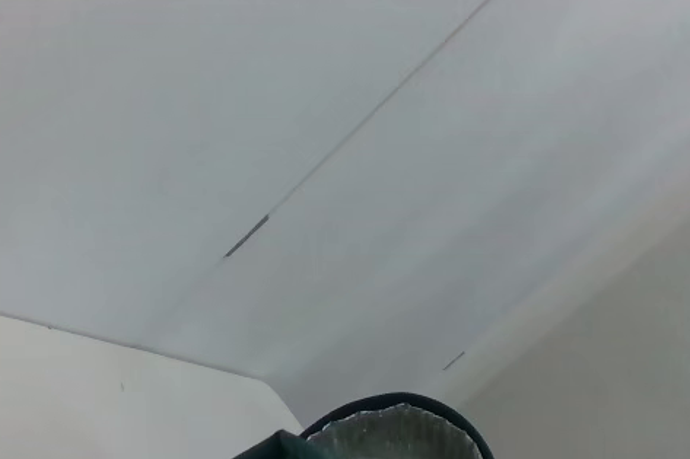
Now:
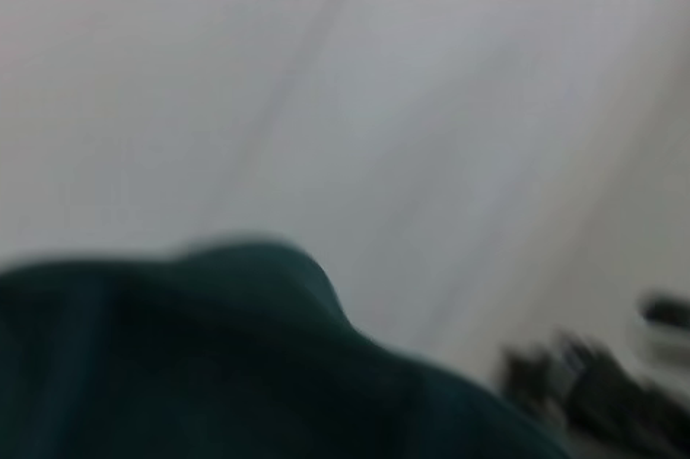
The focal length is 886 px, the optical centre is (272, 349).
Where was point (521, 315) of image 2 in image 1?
[619, 270]
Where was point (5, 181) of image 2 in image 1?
[135, 56]
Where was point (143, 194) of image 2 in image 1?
[287, 95]
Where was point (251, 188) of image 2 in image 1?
[406, 107]
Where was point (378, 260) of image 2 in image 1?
[506, 199]
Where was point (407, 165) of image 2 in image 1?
[580, 107]
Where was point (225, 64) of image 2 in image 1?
out of view
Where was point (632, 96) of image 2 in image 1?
out of view
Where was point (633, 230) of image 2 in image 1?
out of view
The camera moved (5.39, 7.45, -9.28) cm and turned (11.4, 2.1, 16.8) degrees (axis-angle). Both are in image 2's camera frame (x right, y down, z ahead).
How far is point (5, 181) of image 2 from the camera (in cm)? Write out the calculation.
Match in image 1: (135, 56)
Lens distortion: small
Corrected for the turn = (135, 56) rotated by (-11.4, -2.1, -16.8) degrees = (57, 292)
Shift in y = 292 − 181 = 111 px
Pixels from centre = 292 − 349 = -57 px
Depth = (focal length × move down − pixels from centre × move ahead) ÷ shift = (886 × 7.45 − (-57) × (-9.28)) ÷ 111 = (6600.7 − 528.96) ÷ 111 = 6071.74 ÷ 111 = 54.7 cm
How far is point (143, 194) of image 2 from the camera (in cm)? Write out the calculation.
Match in image 1: (287, 95)
Lens distortion: small
Corrected for the turn = (287, 95) rotated by (-11.4, -2.1, -16.8) degrees = (209, 286)
Shift in y = 286 − 194 = 92 px
Pixels from centre = 286 − 349 = -63 px
Depth = (focal length × move down − pixels from centre × move ahead) ÷ shift = (886 × 7.45 − (-63) × (-9.28)) ÷ 92 = (6600.7 − 584.64) ÷ 92 = 6016.06 ÷ 92 = 65.4 cm
